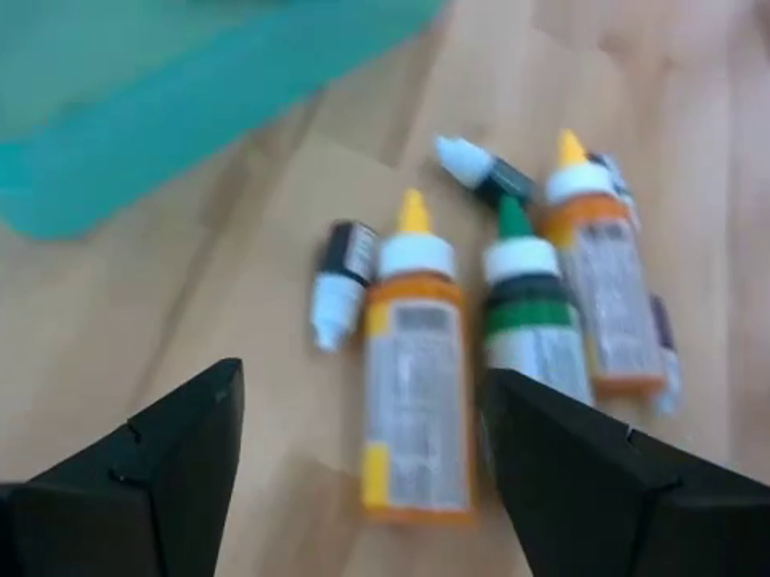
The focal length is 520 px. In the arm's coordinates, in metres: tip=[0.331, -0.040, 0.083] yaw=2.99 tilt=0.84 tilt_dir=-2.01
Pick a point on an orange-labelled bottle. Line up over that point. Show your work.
Orange-labelled bottle: at (419, 441)
Spot straight below the gripper: (281, 444)
Offset right in the picture ≈ 0.035 m
Offset up in the picture ≈ -0.002 m
Picture right, in the arm's axes = (cos(yaw), sin(yaw)) = (cos(2.99), sin(2.99)) = (-0.989, 0.151)
Picture up, in the arm's axes = (-sin(yaw), cos(yaw)) = (-0.151, -0.989)
Move = offset right · picture right + offset up · picture up = 0.035 · (-0.989, 0.151) + (-0.002) · (-0.151, -0.989) = (-0.034, 0.007) m
Target = tip + move = (0.331, -0.040) + (-0.034, 0.007) = (0.297, -0.033) m
Distance to move = √((-0.034)² + 0.007²) = 0.035 m
Lined up already (within 0.02 m)? 0.035 ≥ 0.02, so no
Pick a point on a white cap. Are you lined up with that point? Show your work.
White cap: at (523, 255)
Spot straight below the gripper: (281, 444)
Offset right in the picture ≈ 0.083 m
Offset up in the picture ≈ 0.068 m
Picture right, in the arm's axes = (cos(yaw), sin(yaw)) = (cos(2.99), sin(2.99)) = (-0.989, 0.151)
Picture up, in the arm's axes = (-sin(yaw), cos(yaw)) = (-0.151, -0.989)
Move = offset right · picture right + offset up · picture up = 0.083 · (-0.989, 0.151) + 0.068 · (-0.151, -0.989) = (-0.092, -0.055) m
Target = tip + move = (0.331, -0.040) + (-0.092, -0.055) = (0.239, -0.095) m
Distance to move = √((-0.092)² + (-0.055)²) = 0.107 m
Lined up (within 0.02 m)? 0.107 ≥ 0.02, so no
